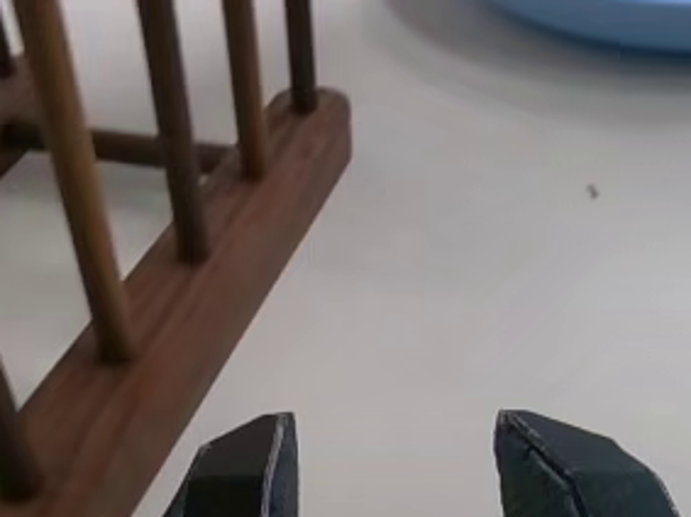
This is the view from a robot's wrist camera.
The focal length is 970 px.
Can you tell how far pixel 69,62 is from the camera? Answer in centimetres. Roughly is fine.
Pixel 69,62 sits about 16 centimetres away.
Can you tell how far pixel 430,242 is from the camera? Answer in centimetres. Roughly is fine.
Pixel 430,242 sits about 26 centimetres away.
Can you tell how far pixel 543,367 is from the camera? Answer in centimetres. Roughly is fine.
Pixel 543,367 sits about 22 centimetres away.
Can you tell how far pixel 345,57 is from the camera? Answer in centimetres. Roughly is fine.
Pixel 345,57 sits about 36 centimetres away.
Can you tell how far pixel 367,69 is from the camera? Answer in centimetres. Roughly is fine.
Pixel 367,69 sits about 35 centimetres away.
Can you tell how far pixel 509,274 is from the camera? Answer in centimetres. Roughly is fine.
Pixel 509,274 sits about 25 centimetres away.
